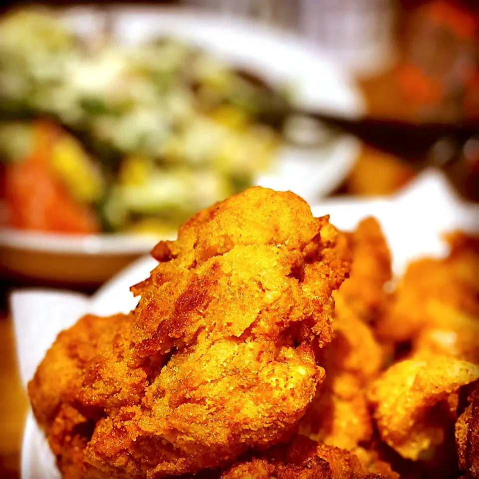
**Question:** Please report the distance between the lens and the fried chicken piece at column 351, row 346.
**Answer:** Roughly 10.3 inches from the viewpoint.

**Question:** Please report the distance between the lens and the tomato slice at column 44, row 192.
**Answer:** Roughly 16.8 inches from the viewpoint.

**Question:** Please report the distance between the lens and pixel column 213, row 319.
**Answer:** Roughly 8.4 inches from the viewpoint.

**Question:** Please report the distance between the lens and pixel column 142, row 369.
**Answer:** Roughly 8.6 inches from the viewpoint.

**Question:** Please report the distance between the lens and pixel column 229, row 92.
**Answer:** Roughly 21.1 inches from the viewpoint.

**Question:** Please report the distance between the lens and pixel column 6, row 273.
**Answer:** Roughly 14.6 inches from the viewpoint.

